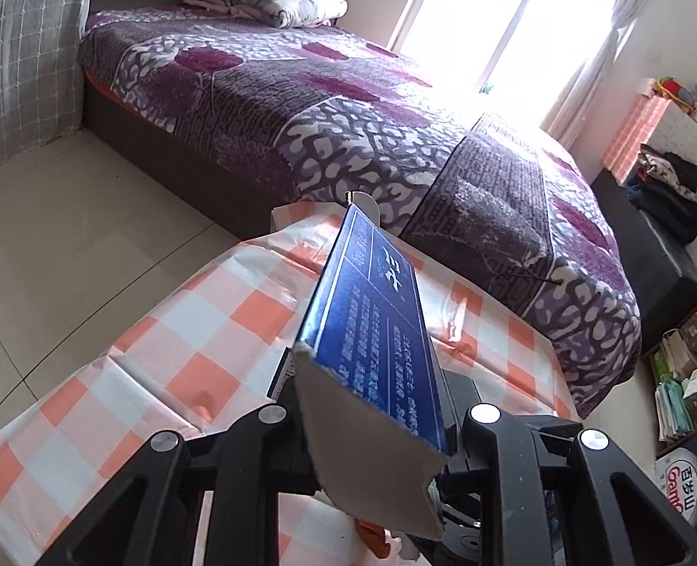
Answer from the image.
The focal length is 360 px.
Question: At what distance from the camera does the point at (630, 28) appear? Answer in cm. Roughly is fine.
Answer: 135 centimeters

Question: At what distance from the camera does the point at (565, 195) appear? Answer in cm. Roughly is fine.
Answer: 87 centimeters

Question: At what distance from the camera does the point at (269, 441) appear? Answer in cm. Roughly is fine.
Answer: 7 centimeters

Question: At what distance from the camera does the point at (309, 128) appear? Answer in cm. Roughly is fine.
Answer: 61 centimeters

Question: At what distance from the camera does the point at (289, 155) appear? Answer in cm. Roughly is fine.
Answer: 63 centimeters

Question: At what distance from the camera does the point at (677, 330) appear? Answer in cm. Roughly is fine.
Answer: 93 centimeters

Question: Find the depth of the point at (450, 87). Answer in cm. Roughly is fine.
Answer: 143 centimeters

Question: Taking depth into account, what's the distance between the point at (309, 128) and the point at (269, 441)? Answer in cm. Roughly is fine.
Answer: 63 centimeters

